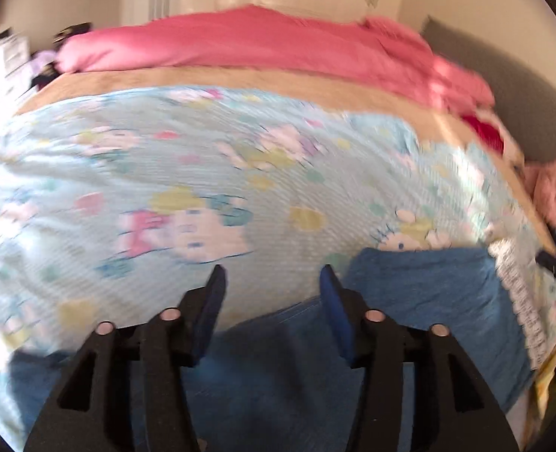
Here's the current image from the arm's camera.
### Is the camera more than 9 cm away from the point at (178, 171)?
yes

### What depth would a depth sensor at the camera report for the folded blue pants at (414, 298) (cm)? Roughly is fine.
16 cm

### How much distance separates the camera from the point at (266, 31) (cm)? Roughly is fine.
46 cm

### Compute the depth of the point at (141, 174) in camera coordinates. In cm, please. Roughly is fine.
21 cm

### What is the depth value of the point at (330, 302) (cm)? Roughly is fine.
10 cm

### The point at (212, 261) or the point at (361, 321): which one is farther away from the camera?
the point at (212, 261)

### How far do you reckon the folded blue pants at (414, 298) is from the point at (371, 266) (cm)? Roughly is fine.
5 cm

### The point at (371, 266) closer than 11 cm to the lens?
no

